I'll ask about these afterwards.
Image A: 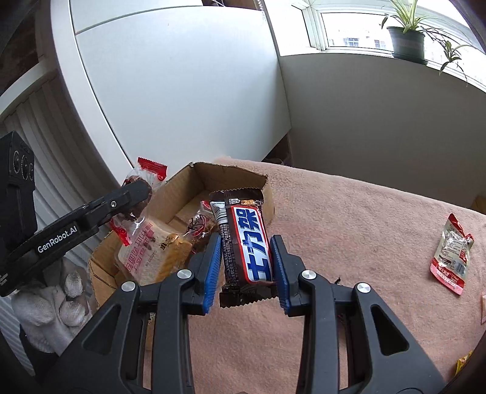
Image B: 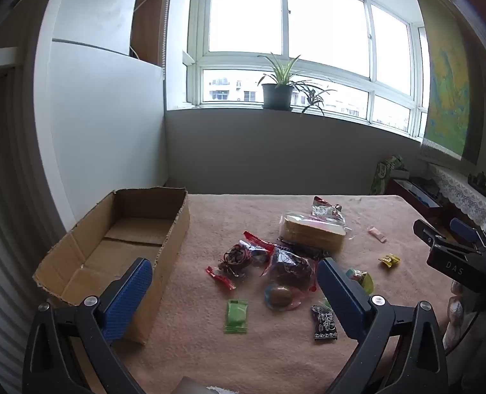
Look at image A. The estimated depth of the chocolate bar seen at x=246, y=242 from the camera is 11.1 cm.
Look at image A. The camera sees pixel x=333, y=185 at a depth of 27.3 cm.
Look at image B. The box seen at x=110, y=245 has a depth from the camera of 27.6 cm.
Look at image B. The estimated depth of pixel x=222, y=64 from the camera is 128.2 cm.
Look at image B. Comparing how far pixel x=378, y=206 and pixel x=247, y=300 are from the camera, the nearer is pixel x=247, y=300.
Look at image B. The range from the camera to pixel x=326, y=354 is 14.5 cm.
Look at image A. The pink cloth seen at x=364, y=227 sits 20.4 cm from the camera.
